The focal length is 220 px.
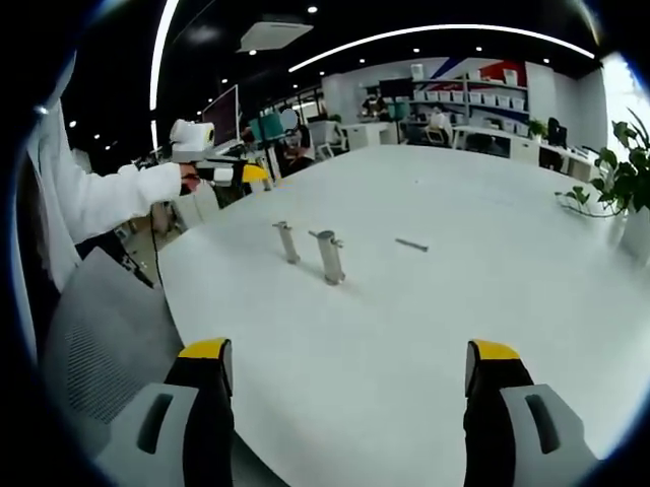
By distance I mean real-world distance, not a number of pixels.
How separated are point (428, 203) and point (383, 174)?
9.73 inches

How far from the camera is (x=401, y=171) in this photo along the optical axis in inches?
23.80

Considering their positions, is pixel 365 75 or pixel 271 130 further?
pixel 365 75

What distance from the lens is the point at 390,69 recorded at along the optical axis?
395.2 centimetres

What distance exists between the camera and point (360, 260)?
0.29 metres

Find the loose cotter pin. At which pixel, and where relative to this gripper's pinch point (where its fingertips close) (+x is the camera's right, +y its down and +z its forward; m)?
(411, 245), offset (0.102, -0.066, 0.174)

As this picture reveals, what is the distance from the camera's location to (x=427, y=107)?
3.99 m

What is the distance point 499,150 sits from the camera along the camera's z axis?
2.69 metres

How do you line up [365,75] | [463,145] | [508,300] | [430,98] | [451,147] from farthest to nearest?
[365,75]
[430,98]
[451,147]
[463,145]
[508,300]

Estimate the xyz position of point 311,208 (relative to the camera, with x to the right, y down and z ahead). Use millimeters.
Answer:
(-59, -87, 466)

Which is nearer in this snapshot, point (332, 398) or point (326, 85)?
point (332, 398)

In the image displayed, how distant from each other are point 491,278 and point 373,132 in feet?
11.58

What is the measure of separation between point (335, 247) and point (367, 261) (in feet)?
0.23

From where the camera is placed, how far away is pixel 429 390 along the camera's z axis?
0.14m

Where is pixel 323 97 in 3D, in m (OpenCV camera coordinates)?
(-0.408, -4.133, 4.883)

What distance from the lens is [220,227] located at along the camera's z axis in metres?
0.48

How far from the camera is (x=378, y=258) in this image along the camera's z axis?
0.29 meters

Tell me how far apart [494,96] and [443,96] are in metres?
1.24
